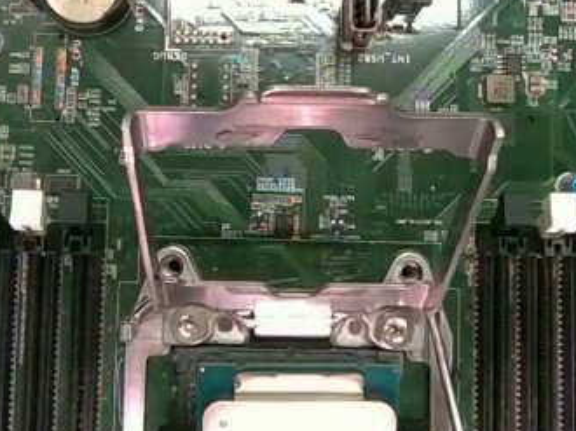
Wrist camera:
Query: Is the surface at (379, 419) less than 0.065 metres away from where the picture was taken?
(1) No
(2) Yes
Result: (1) No
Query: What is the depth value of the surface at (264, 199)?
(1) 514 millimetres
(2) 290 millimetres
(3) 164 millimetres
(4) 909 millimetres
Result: (3) 164 millimetres
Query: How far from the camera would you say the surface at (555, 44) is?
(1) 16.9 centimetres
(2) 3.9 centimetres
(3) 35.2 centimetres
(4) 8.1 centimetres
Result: (1) 16.9 centimetres
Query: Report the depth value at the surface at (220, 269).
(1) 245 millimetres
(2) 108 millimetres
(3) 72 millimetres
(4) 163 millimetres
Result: (4) 163 millimetres
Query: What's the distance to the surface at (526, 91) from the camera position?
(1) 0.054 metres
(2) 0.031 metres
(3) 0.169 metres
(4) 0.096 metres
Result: (3) 0.169 metres
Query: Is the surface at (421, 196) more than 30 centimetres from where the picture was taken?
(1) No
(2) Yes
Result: (1) No
